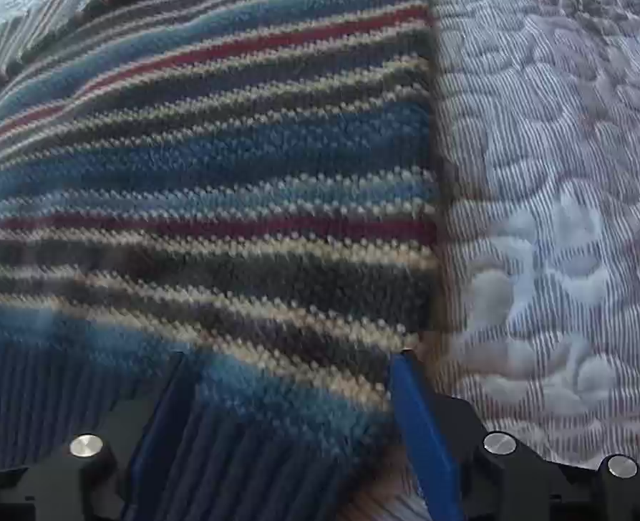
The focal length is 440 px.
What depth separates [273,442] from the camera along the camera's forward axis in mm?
140

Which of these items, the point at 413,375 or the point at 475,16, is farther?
the point at 475,16

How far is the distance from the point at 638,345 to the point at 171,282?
189 mm

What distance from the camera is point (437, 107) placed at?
0.589 ft

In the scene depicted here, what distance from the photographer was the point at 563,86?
0.167 m

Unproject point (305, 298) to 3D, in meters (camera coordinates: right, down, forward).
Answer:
(-0.005, 0.014, 0.156)

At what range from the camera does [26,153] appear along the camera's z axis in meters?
0.242

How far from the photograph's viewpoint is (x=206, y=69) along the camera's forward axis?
22.3cm

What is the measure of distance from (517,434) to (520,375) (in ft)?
0.069

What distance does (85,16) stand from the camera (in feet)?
0.973

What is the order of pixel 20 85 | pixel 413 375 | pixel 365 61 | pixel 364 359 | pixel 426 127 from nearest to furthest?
pixel 413 375 < pixel 364 359 < pixel 426 127 < pixel 365 61 < pixel 20 85

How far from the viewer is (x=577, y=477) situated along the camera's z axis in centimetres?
6.9

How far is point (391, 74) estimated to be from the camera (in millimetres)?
175

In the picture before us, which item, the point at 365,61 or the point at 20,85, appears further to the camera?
the point at 20,85

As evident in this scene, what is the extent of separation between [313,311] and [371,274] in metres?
0.024

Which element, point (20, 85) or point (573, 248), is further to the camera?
point (20, 85)

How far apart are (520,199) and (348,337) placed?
3.27 inches

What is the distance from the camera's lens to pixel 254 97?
8.03 inches

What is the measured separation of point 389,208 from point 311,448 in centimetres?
8.6

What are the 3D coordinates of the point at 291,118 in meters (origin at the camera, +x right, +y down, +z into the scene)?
(-0.013, -0.064, 0.191)

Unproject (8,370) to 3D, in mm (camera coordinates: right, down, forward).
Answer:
(-163, 60, 184)

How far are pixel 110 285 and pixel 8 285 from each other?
0.261 feet

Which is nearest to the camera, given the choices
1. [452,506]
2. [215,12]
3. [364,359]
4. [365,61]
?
[452,506]
